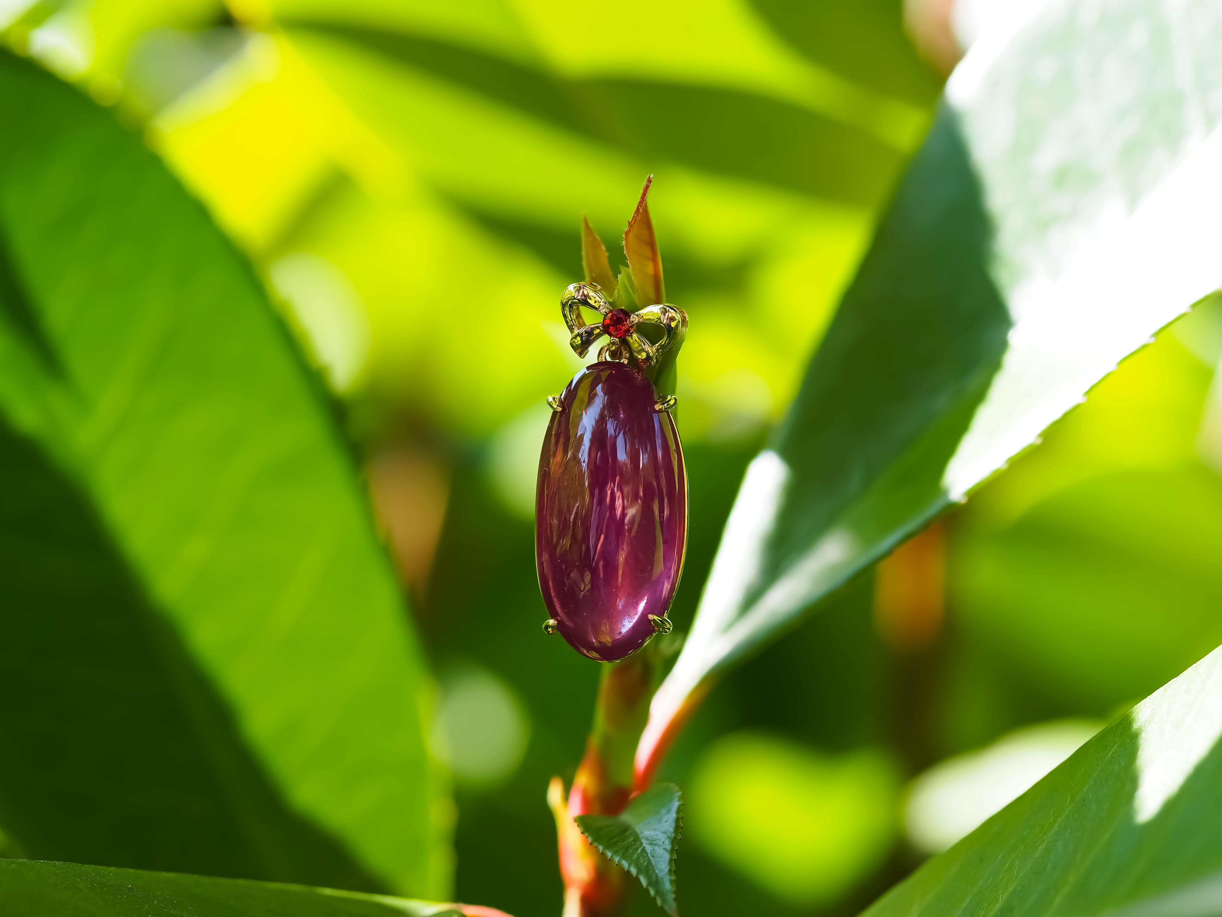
What's the camera's distance to the yellow gold metal located at [633, 339] (millimetres)? Leave out the unit. -> 122
Depth reading at the purple gemstone located at [609, 513] (millimetres)? Leave out the unit. -> 121
Tell me the distance from the camera to the sunlit leaf located at [644, 253]. I need it in millimetres. Leave out the unit. -> 114
Depth reading at the surface at [227, 413] (millimetres)? Leave out the unit. -> 138
Is the surface at [1056, 215] nearer than 50 millimetres to the camera or not? Yes or no? -> no
From where this photo was taken, how far away is the surface at [624, 305] (millimetres)? Leave out the unit. -> 119
